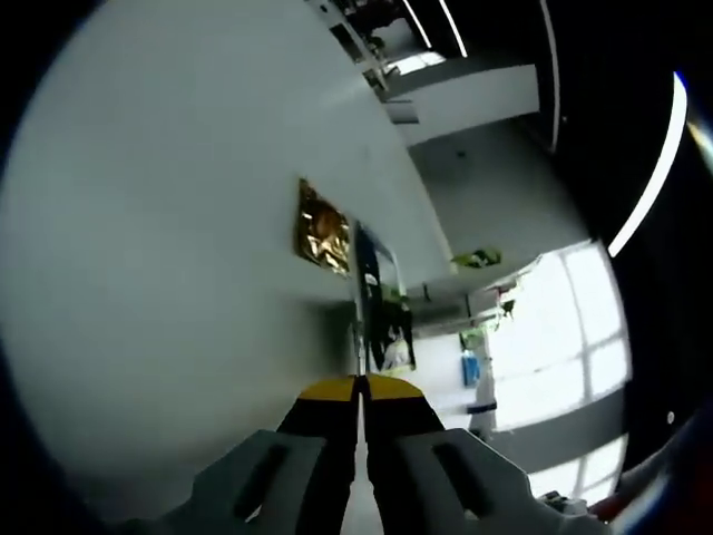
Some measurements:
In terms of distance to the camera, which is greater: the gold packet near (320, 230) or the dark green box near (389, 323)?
The dark green box
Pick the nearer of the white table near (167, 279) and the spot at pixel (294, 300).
The white table near (167, 279)
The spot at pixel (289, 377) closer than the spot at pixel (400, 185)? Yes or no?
Yes
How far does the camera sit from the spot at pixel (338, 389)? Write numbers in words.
Nine centimetres
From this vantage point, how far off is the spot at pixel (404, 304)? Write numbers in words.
Twenty-eight centimetres
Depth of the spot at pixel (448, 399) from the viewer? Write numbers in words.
Forty-six centimetres
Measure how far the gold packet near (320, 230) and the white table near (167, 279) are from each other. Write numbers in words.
Eleven centimetres
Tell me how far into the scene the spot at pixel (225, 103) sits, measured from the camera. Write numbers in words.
Ten centimetres
